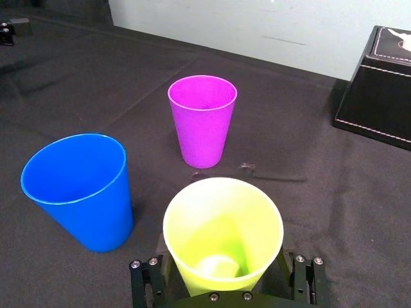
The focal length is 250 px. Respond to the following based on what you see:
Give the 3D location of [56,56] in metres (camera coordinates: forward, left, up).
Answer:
(0.474, 0.287, 0.193)

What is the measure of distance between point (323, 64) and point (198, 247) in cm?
66.8

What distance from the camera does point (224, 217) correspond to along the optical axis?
17.1cm

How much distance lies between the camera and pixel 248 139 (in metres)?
0.313

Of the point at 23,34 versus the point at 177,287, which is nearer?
the point at 177,287

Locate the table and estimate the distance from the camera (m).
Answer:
(321, 192), 0.256 m

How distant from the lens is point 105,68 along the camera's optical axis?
442 mm

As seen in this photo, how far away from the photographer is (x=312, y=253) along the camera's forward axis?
209mm

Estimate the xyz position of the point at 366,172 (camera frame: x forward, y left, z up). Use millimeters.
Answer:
(277, -175, -16)

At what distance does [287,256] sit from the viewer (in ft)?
0.502

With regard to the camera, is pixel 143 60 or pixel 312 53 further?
pixel 312 53

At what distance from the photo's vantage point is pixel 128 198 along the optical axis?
0.192m

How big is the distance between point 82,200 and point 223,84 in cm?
16.9

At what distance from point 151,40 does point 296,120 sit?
37.2 centimetres

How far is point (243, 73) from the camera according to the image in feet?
1.439

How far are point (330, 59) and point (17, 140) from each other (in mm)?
699

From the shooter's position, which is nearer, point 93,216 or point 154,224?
point 93,216

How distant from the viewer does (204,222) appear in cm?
17.1
